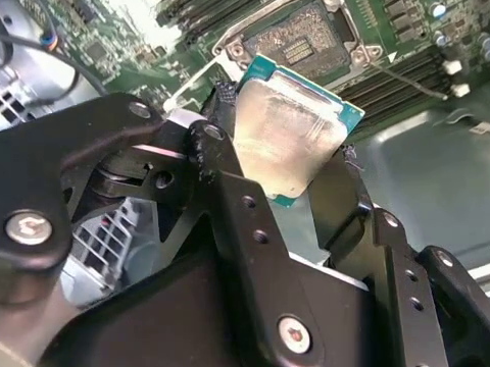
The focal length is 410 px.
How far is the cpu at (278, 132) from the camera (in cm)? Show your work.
Real size ≈ 4.0 cm
Edges: (235, 107), (327, 160)
Size in the image = √((327 − 235)² + (160 − 107)²) = 106 px
Depth = focal length × real size ÷ size in the image = 410 × 4.0 ÷ 106 = 15.5 cm
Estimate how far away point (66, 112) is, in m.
0.088
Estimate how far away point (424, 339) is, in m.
0.075
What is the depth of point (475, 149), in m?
0.261
